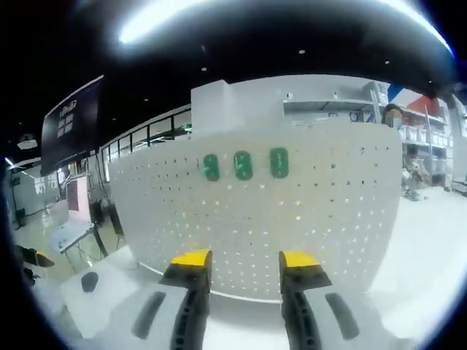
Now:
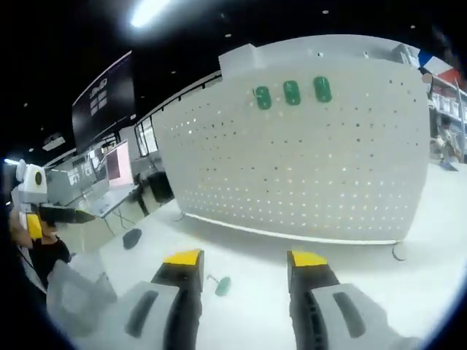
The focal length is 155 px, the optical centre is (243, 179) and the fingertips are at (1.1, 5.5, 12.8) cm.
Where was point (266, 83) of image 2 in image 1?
[216, 152]
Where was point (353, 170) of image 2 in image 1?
[317, 234]
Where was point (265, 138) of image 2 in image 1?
[213, 211]
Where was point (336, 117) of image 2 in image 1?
[292, 193]
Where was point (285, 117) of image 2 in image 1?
[235, 190]
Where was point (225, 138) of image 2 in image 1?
[173, 203]
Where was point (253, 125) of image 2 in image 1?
[202, 195]
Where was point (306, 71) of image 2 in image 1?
[262, 140]
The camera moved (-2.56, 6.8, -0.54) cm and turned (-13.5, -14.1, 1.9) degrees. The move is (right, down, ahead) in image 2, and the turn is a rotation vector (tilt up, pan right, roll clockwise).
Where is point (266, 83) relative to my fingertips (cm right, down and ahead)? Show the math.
Same point in image 1: (216, 152)
Lens distortion: too large to triangulate
Depth by eye ≈ 22.7 cm
Right of the camera ≈ 4.0 cm
Down from the camera ≈ -16.4 cm
Offset = (right, down, depth) − fingertips = (4.0, -16.4, 22.7) − (1.1, 5.5, 12.8) = (2.9, -21.9, 9.9) cm
Would closing now pinch that exact spot? no
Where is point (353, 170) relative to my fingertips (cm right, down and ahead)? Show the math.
Same point in image 1: (317, 234)
Lens distortion: too large to triangulate
Depth by eye ≈ 21.4 cm
Right of the camera ≈ 18.6 cm
Down from the camera ≈ -1.5 cm
Offset = (right, down, depth) − fingertips = (18.6, -1.5, 21.4) − (1.1, 5.5, 12.8) = (17.5, -7.0, 8.6) cm
Would closing now pinch that exact spot? no
